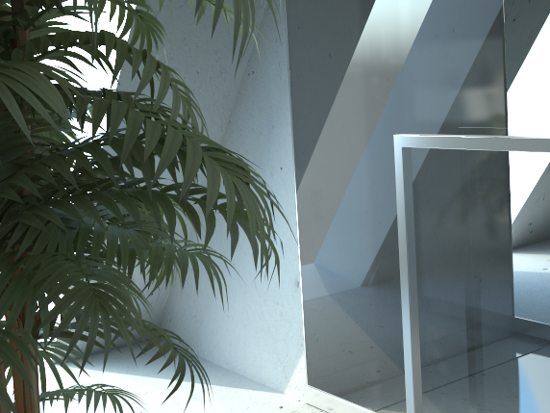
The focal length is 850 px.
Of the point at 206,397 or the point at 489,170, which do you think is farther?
the point at 206,397

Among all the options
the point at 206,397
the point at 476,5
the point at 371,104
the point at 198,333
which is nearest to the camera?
the point at 476,5

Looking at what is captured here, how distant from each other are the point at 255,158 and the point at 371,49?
0.67 metres

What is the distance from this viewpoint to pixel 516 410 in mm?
2004

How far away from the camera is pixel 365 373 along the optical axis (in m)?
2.45

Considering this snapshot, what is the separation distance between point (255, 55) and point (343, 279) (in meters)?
0.77

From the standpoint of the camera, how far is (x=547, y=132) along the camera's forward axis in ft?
5.97

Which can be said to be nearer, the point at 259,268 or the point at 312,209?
the point at 312,209

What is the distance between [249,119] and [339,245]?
1.85 feet

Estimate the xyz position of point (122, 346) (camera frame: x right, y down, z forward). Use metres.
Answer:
(-0.60, 0.55, 3.45)

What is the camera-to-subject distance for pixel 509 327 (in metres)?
1.99

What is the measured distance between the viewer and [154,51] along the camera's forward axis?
2.51m

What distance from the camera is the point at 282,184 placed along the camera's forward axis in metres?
2.66

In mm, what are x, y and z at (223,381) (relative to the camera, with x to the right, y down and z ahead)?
(-174, 595, 2961)

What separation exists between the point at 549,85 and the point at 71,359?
114cm

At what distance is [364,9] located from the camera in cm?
224

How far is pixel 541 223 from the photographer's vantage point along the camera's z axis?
1.87m

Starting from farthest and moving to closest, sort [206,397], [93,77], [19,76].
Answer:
[206,397]
[93,77]
[19,76]

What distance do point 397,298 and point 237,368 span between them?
92 centimetres

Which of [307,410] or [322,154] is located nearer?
[322,154]

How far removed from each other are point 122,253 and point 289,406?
1.70m

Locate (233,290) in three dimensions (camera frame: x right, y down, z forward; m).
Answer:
(-0.14, 0.29, 2.99)

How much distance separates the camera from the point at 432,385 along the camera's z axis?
7.31 feet
